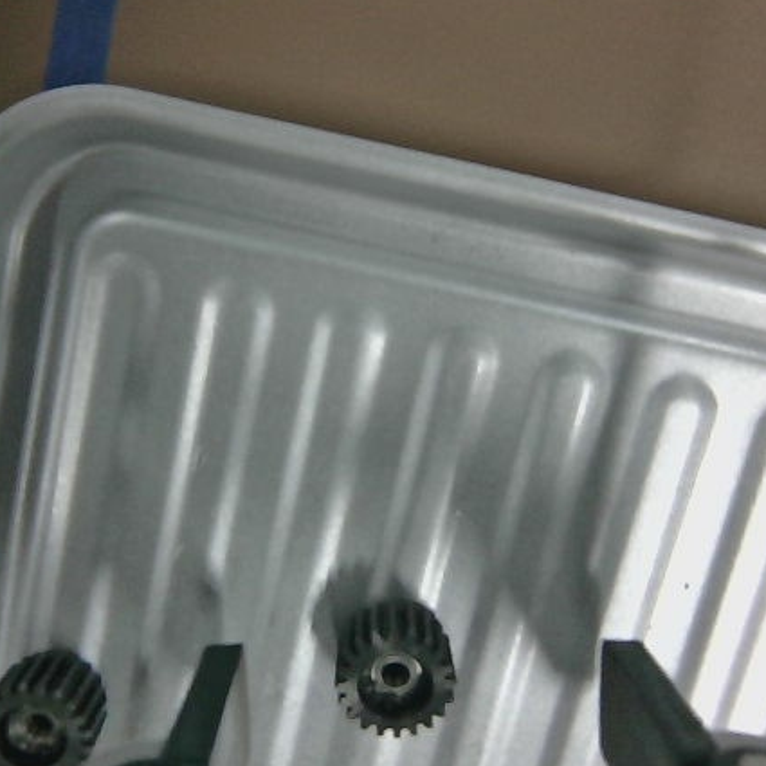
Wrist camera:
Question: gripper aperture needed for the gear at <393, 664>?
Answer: 0.021 meters.

